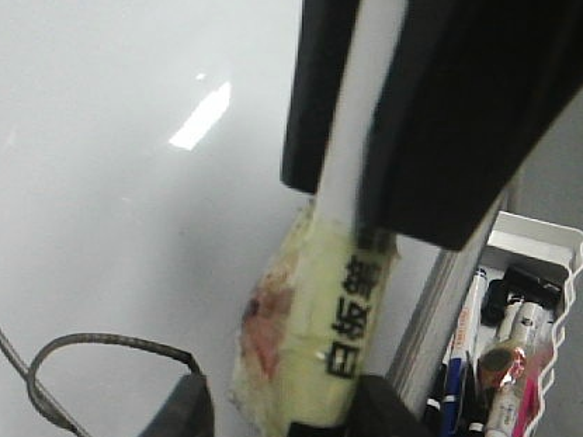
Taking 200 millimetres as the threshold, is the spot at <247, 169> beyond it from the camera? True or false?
True.

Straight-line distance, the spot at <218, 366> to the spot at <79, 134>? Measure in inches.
3.4 inches.

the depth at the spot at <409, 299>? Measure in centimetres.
29.4 centimetres.

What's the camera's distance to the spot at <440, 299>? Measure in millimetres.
297 millimetres.

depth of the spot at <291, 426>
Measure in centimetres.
10.1 centimetres.

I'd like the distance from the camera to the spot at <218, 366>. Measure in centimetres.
21.9 centimetres.

